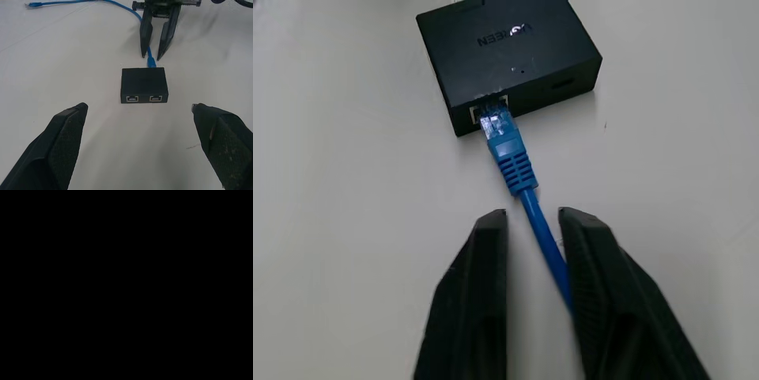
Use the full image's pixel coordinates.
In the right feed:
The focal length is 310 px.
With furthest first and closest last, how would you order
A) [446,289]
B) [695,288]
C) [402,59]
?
[402,59]
[695,288]
[446,289]

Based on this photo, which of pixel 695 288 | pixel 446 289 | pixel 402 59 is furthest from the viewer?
pixel 402 59

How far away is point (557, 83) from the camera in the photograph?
0.11 metres

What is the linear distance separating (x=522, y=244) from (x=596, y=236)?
0.105ft

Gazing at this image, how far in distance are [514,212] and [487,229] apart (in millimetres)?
31

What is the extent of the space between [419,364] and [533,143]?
0.08 m

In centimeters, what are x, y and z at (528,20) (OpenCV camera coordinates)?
(1.0, -6.1, 11.2)

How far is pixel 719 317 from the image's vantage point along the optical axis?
92mm

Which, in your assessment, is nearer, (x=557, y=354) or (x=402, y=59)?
(x=557, y=354)

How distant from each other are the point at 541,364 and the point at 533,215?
43mm

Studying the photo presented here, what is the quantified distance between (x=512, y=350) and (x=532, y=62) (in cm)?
9.2

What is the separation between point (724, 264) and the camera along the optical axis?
9.7cm

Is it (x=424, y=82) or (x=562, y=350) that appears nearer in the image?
(x=562, y=350)

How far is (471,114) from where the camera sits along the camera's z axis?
0.11 m

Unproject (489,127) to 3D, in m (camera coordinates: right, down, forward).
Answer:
(-0.004, -0.021, 0.107)

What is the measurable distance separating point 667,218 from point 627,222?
13 mm

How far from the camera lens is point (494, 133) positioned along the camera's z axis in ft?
0.35

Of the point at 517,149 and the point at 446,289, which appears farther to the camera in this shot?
the point at 517,149

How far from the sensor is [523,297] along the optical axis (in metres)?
0.09

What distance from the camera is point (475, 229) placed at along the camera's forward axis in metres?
0.08

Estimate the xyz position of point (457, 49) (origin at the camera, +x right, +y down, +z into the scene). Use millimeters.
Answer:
(-15, -50, 110)

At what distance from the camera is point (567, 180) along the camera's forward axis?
10.8cm

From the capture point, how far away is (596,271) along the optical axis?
0.217 ft
